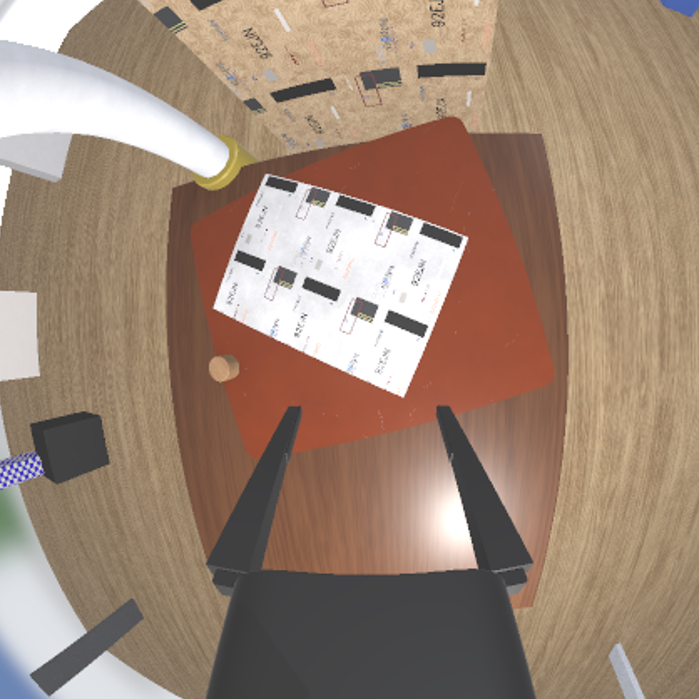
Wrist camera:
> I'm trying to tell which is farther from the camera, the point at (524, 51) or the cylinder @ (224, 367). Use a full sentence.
For the point at (524, 51) versus the cylinder @ (224, 367), the deeper object is the point at (524, 51).
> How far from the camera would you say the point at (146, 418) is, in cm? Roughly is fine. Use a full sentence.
The camera is separated from the point at (146, 418) by 163 cm.
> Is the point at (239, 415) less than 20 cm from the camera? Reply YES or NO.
NO
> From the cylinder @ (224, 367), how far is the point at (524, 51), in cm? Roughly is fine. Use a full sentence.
The Euclidean distance from the cylinder @ (224, 367) to the point at (524, 51) measures 179 cm.
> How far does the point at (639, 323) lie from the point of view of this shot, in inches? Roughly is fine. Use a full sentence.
The range from the camera to the point at (639, 323) is 39 in.
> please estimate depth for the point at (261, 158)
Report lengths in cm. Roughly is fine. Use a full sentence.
The z-distance from the camera to the point at (261, 158) is 134 cm.
